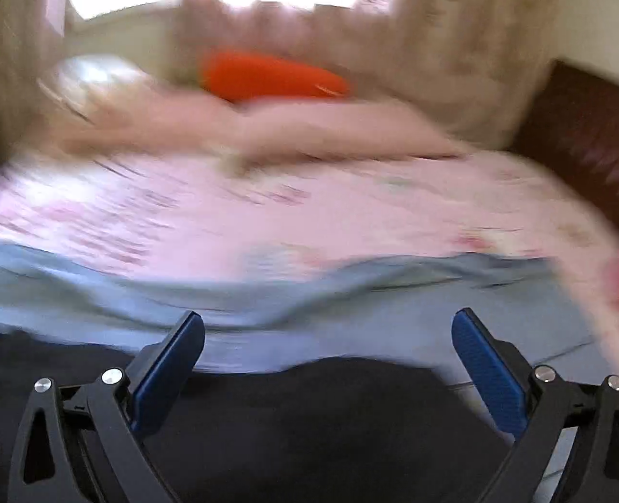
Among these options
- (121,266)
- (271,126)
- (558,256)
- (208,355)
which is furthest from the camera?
(271,126)

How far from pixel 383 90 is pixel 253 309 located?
986mm

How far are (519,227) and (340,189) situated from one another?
1.428 feet

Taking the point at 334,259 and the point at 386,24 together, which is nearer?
the point at 334,259

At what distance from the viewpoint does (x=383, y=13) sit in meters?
0.786

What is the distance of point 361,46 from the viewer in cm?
87.3

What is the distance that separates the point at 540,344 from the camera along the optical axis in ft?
1.057

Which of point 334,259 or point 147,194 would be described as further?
point 147,194

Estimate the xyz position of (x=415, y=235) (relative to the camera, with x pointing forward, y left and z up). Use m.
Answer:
(0.513, -0.191, 0.028)

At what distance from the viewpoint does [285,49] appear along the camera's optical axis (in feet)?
2.860

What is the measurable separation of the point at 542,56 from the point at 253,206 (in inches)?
56.37

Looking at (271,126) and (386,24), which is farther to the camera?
(386,24)

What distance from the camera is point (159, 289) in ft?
1.168

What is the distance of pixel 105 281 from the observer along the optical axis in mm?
338

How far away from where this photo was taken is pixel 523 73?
883mm

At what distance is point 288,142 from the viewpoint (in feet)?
2.224

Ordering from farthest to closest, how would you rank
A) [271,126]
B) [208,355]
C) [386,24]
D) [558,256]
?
[386,24] > [271,126] > [558,256] > [208,355]

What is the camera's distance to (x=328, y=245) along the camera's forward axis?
1.547 feet

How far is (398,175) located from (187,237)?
51.5cm

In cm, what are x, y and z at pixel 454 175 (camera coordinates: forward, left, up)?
(74.0, -40.6, 20.8)

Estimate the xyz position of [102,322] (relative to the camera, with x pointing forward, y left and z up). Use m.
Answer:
(0.300, 0.260, -0.093)

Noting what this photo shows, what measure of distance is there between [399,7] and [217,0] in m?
0.655

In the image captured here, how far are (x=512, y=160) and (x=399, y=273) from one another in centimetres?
97.0
